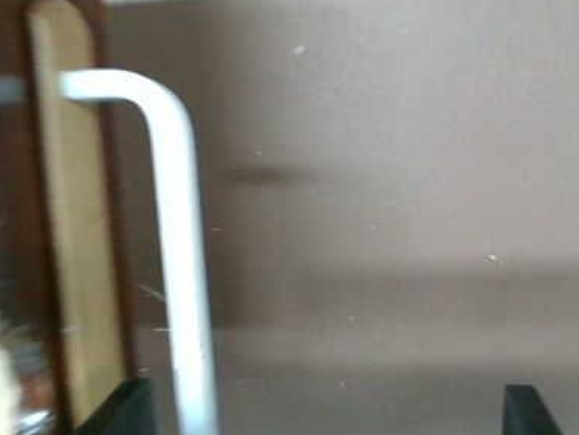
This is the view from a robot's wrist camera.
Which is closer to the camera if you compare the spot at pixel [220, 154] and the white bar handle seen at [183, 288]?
the white bar handle seen at [183, 288]
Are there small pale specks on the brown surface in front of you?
Yes, there are.
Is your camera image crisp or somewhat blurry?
The image is somewhat blurry, with soft edges on most things.
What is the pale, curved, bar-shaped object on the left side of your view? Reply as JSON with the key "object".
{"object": "handle"}
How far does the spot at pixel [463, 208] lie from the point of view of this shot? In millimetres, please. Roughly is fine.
294 mm
